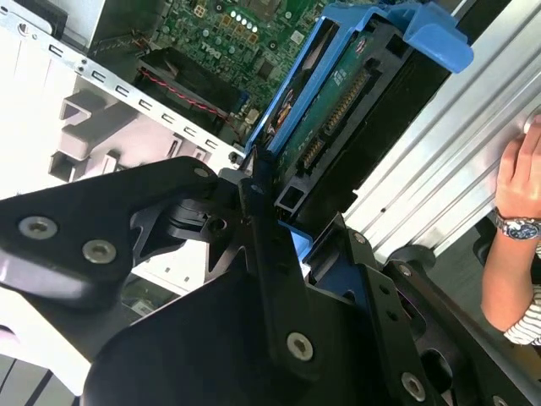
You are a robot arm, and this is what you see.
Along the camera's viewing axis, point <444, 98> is 0.443 m out.
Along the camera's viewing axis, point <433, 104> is 0.448 m out.
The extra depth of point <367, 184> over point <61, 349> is 0.454 m.
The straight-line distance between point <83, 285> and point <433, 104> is 0.485 m.
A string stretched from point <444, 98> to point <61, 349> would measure 0.496 m.
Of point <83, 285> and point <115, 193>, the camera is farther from point <115, 193>.
